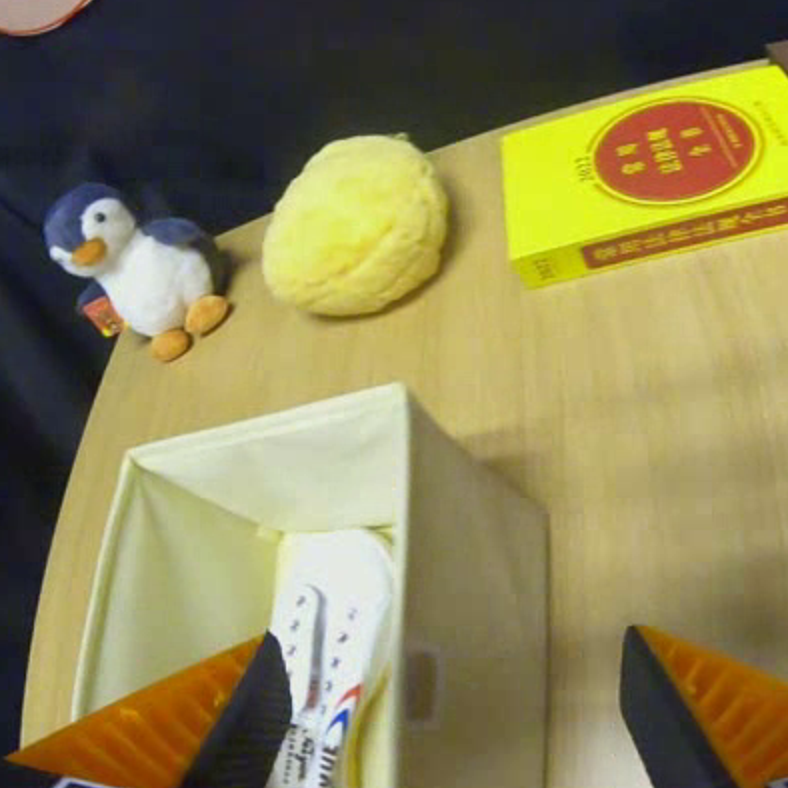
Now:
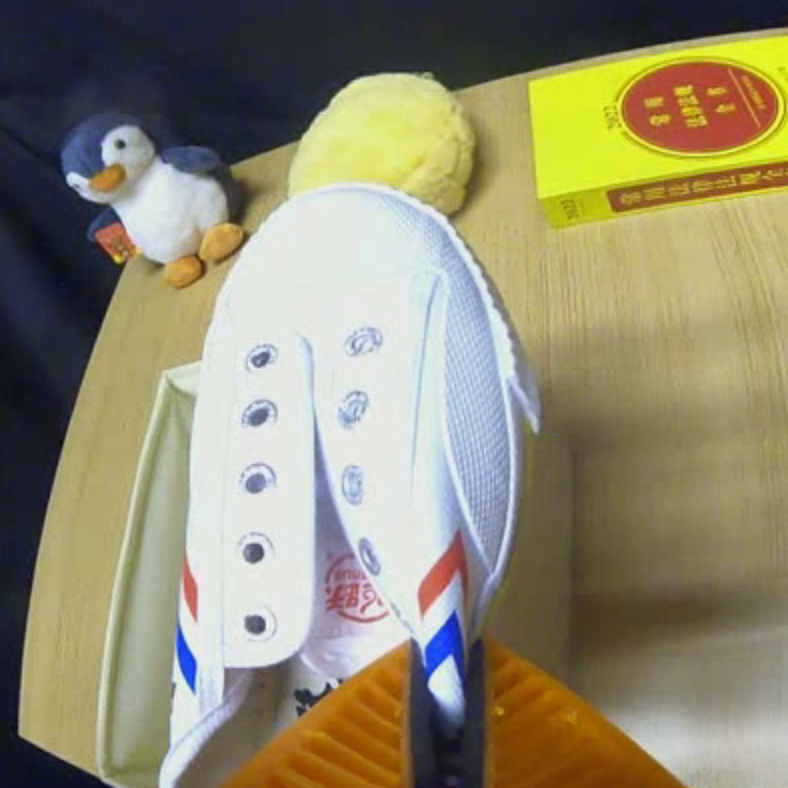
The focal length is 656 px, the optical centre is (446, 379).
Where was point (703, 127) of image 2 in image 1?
[677, 172]
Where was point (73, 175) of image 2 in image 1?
[55, 248]
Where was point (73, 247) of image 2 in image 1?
[69, 319]
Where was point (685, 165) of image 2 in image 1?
[660, 214]
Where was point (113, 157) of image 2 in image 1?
[93, 230]
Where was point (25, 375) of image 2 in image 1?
[28, 443]
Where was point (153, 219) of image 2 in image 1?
[138, 292]
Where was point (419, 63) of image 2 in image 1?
[393, 121]
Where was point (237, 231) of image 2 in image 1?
[221, 303]
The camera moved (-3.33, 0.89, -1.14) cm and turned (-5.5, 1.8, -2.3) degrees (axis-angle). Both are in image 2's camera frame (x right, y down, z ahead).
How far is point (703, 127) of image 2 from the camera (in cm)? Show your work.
Same point in image 1: (677, 172)
Lens distortion: too large to triangulate
Estimated depth ≈ 45.6 cm
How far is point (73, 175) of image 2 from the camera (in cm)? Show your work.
Same point in image 1: (55, 248)
Lens distortion: too large to triangulate
Estimated depth ≈ 55.0 cm
